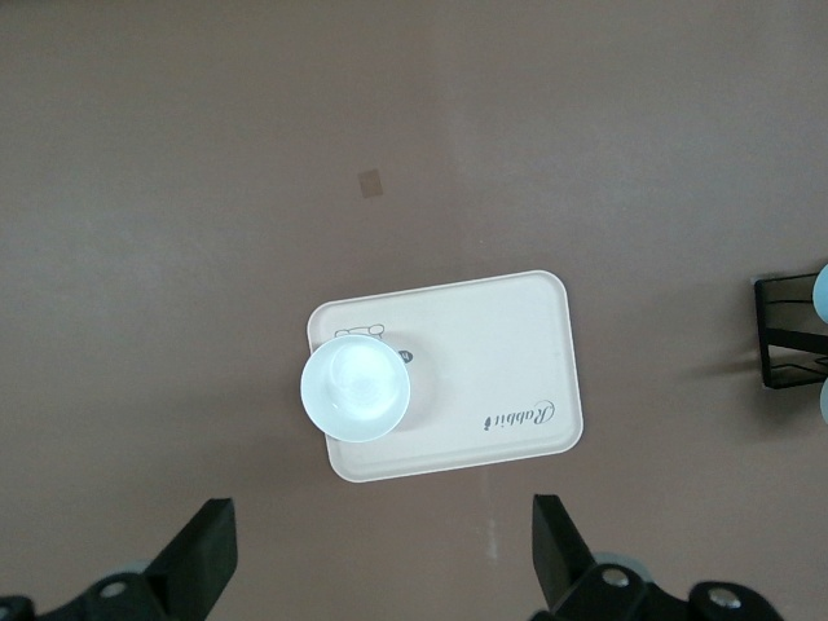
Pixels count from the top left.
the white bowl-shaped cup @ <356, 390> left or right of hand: Left
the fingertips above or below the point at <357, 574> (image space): Above
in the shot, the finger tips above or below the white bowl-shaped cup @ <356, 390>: Below
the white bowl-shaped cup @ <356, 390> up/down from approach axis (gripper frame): 2.4 inches down
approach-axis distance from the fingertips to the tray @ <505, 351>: 17.0 inches
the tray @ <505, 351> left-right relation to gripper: Right
